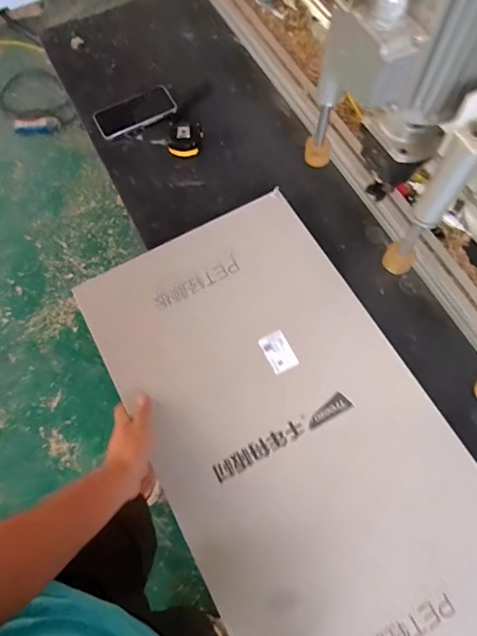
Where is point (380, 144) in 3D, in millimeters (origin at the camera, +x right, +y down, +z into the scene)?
(183, -222, 560)

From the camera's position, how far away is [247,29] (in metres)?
0.925

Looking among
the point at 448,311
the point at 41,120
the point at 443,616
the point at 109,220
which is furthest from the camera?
the point at 41,120

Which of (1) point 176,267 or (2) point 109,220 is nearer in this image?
(1) point 176,267

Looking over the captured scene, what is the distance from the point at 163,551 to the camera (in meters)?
1.277

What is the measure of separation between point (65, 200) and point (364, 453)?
166.7 cm

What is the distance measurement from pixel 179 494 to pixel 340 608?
242mm

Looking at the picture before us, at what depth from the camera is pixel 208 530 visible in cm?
57.4

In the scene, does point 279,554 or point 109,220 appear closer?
point 279,554

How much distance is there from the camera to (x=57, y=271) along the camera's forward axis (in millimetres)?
1623

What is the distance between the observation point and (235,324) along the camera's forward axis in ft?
2.222

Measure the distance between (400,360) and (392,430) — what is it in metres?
0.105

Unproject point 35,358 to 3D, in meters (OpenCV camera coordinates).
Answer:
(-0.702, 0.138, 1.510)

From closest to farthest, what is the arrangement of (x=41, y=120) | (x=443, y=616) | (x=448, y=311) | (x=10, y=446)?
(x=443, y=616) < (x=448, y=311) < (x=10, y=446) < (x=41, y=120)

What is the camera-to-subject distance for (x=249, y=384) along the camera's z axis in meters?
0.641

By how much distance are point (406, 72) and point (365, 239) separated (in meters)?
0.352

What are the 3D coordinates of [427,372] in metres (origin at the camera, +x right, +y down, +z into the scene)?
(0.288, 0.083, 0.664)

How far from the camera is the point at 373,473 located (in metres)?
0.589

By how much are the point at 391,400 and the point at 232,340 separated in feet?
0.807

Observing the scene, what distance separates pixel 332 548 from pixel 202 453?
0.207 m

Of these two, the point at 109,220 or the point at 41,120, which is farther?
the point at 41,120

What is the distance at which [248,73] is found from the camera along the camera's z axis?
899 mm

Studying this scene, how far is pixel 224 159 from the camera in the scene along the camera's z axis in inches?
31.96
